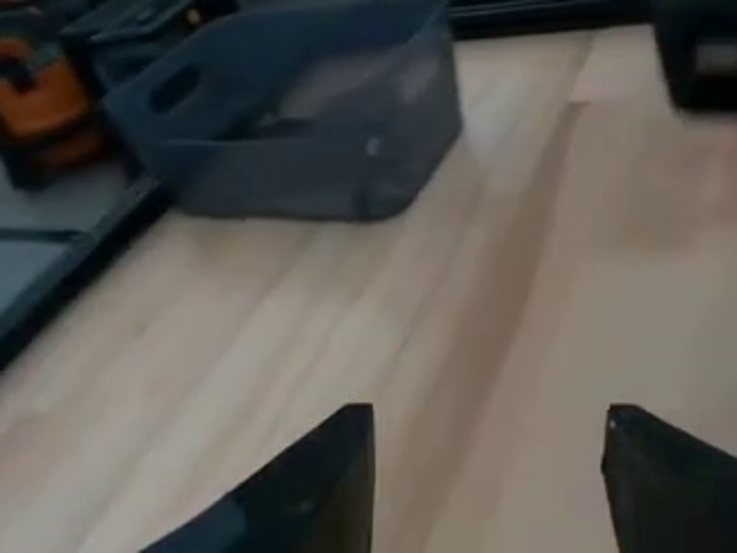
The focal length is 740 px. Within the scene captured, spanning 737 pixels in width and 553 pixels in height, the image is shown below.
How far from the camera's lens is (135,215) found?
49.8 centimetres

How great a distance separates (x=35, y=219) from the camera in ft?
8.63

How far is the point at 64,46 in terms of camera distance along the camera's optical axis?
8.052 ft

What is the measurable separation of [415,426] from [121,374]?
16.9cm

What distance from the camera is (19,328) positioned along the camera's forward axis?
1.402 feet

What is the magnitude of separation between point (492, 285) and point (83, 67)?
2.40 meters

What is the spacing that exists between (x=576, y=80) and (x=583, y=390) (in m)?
0.28

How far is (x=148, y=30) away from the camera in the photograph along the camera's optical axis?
2171mm

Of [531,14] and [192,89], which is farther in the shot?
[531,14]

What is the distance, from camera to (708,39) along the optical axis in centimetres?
18.1

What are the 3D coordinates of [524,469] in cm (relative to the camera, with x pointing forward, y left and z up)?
(26.3, -5.7, -7.1)

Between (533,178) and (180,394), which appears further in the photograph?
(533,178)

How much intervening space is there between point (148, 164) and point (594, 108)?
281mm

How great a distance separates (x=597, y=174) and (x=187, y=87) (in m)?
0.29

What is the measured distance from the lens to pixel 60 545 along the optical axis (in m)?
0.30

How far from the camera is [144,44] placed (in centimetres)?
219.3

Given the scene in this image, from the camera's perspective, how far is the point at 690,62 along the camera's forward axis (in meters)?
0.19

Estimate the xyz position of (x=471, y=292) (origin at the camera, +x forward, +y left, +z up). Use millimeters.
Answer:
(352, -50, -8)

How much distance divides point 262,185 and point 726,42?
11.81 inches

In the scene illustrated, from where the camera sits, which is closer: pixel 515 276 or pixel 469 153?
pixel 515 276

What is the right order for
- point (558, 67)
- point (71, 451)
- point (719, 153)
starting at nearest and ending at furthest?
point (71, 451) < point (719, 153) < point (558, 67)

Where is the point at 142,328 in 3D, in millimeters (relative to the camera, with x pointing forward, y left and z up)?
(410, 122, -29)

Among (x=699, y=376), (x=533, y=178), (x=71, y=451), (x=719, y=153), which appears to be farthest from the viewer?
(x=533, y=178)
